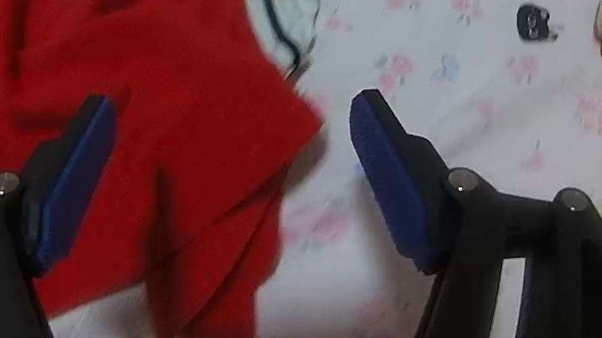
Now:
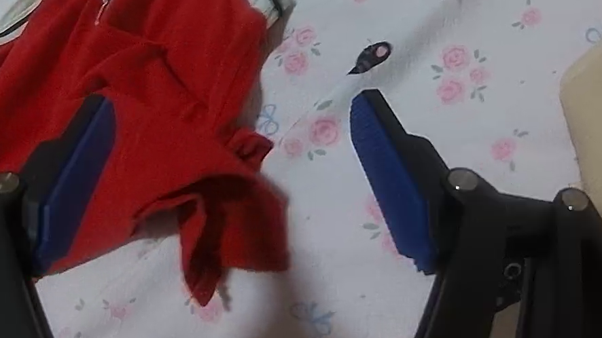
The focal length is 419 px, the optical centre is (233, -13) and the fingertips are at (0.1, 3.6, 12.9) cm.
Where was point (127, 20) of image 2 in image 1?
[107, 7]
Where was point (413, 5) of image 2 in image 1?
[438, 115]
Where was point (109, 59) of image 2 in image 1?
[78, 46]
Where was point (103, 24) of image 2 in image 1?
[78, 0]
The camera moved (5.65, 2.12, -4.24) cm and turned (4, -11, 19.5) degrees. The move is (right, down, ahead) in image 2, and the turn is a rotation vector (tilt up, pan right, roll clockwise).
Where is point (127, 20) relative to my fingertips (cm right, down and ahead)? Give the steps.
Match in image 1: (107, 7)
Lens distortion: small
With the camera's turn undone = (107, 7) rotated by (-4, 11, -19.5) degrees = (207, 61)
Disparity in x = 207 - 127 = 80 px
Pixels from centre = 207 - 233 = -26 px
Depth = (focal length × move right - pixels from centre × move ahead) / disparity = (419 × 5.65 - (-26) × (-4.24)) / 80 = (2367.35 - 110.24) / 80 = 2257.11 / 80 = 28.2 cm
Right of the camera ≈ -7.4 cm
Down from the camera ≈ 2.3 cm
From the fingertips = (right, down, depth) - fingertips = (-7.4, 2.3, 28.2) - (0.1, 3.6, 12.9) = (-7.5, -1.3, 15.3) cm
Between the fingers? no
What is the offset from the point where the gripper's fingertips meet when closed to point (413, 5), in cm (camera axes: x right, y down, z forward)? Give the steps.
Match in image 1: (438, 115)
Lens distortion: too large to triangulate
Depth ≈ 19.2 cm
Right of the camera ≈ 8.8 cm
Down from the camera ≈ 0.9 cm
From the fingertips = (right, down, depth) - fingertips = (8.8, 0.9, 19.2) - (0.1, 3.6, 12.9) = (8.7, -2.7, 6.3) cm
Between the fingers? no
